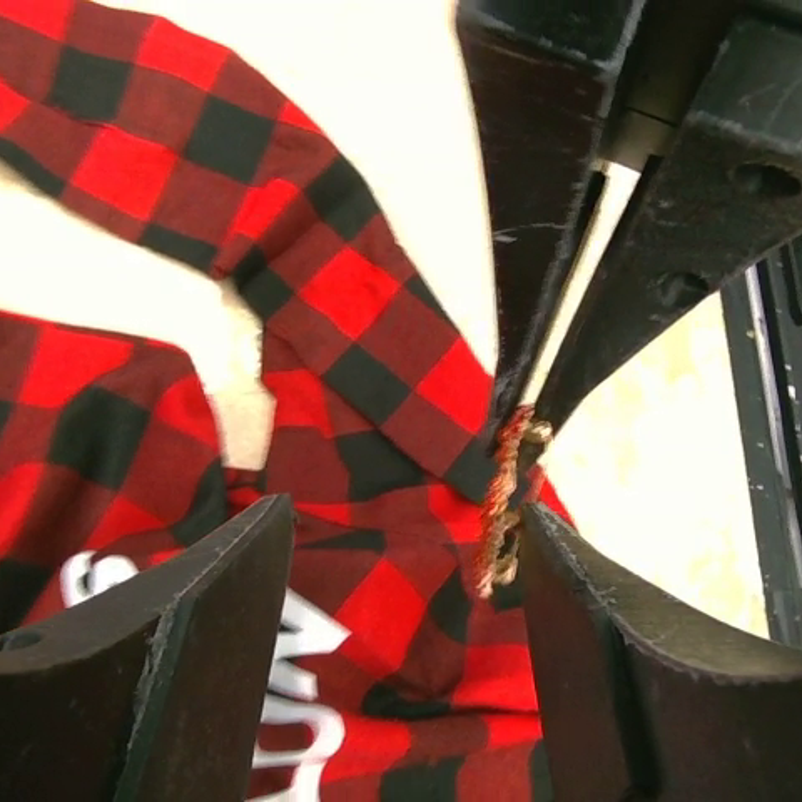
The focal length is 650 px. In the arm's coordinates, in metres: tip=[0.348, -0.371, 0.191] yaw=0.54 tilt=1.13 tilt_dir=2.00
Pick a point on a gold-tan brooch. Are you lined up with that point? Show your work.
Gold-tan brooch: at (502, 500)
Spot straight below the gripper: (349, 545)
Gap right in the image ≈ 0.020 m
Gap up in the image ≈ 0.002 m
Image right, in the arm's axes = (cos(yaw), sin(yaw)) = (cos(0.54), sin(0.54)) = (0.858, 0.514)
Image up, in the arm's axes = (-sin(yaw), cos(yaw)) = (-0.514, 0.858)
Move = gap right * image right + gap up * image up = 0.020 * (0.858, 0.514) + 0.002 * (-0.514, 0.858) = (0.016, 0.012) m
New position = tip + move = (0.348, -0.371) + (0.016, 0.012) = (0.364, -0.359) m
Length of the move = sqrt(0.016^2 + 0.012^2) = 0.02000 m
Lined up (within 0.02 m)? 0.02000 >= 0.02, so no
